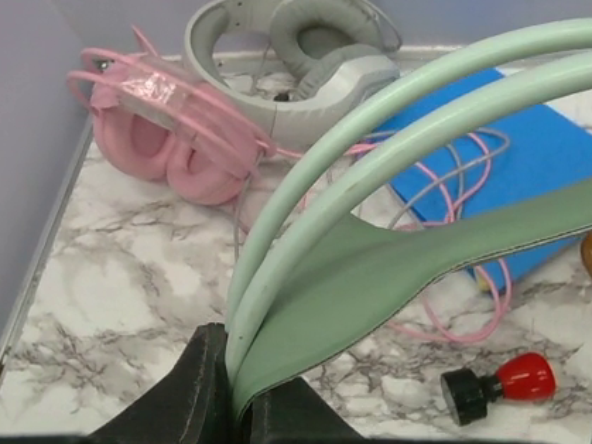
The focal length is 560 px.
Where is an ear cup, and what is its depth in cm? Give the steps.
Location: (318, 12)
Opposite edges: (272, 47), (364, 13)
Span in pixels = √((364 - 272)² + (47 - 13)²) = 98 px
Real span ≈ 10.0 cm
Distance from the camera = focal length · real span / span in pixels = 560 · 10.0 / 98 = 57.1 cm
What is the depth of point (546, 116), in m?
0.502
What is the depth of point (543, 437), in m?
0.411
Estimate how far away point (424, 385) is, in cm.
44.7
